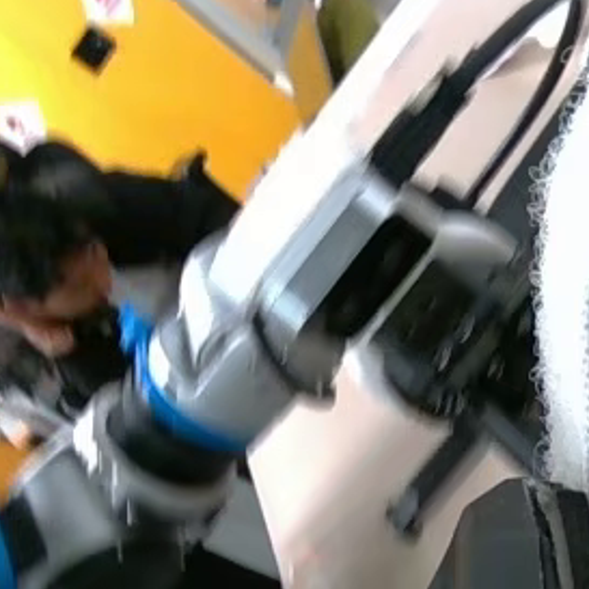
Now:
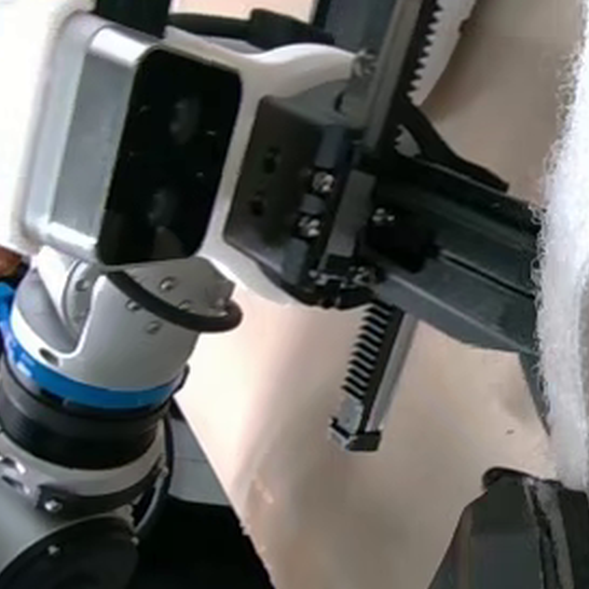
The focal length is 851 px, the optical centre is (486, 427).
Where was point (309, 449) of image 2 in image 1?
[368, 540]
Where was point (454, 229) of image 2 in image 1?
out of view
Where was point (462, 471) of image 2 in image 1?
out of view
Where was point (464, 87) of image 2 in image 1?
out of view
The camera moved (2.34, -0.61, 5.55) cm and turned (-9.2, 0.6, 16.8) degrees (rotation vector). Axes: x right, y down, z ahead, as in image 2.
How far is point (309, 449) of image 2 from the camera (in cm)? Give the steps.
Same point in image 1: (368, 540)
Lens distortion: small
Without the rotation = (368, 540) rotated by (9.2, -0.6, -16.8) degrees = (378, 435)
Parallax in x = 378 − 309 = 69 px
Pixels from centre = 378 − 486 = -108 px
Depth = (focal length × move right − pixels from centre × move ahead) ÷ parallax = (851 × 2.34 − (-108) × 5.55) ÷ 69 = (1991.34 − (-599.4)) ÷ 69 = 2590.74 ÷ 69 = 37.5 cm
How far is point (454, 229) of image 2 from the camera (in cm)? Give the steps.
Same point in image 1: out of view, so can't triangulate
Depth ≈ 16.7 cm
